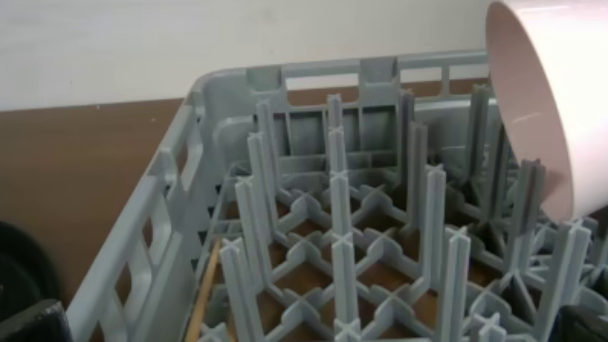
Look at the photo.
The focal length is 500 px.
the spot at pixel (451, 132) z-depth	42.9 centimetres
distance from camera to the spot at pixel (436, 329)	27.6 centimetres
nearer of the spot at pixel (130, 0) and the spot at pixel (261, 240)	the spot at pixel (261, 240)
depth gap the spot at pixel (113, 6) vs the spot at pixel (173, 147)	27.1 centimetres
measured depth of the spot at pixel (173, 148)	31.9 centimetres
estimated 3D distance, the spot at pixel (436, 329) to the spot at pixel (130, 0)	50.9 centimetres
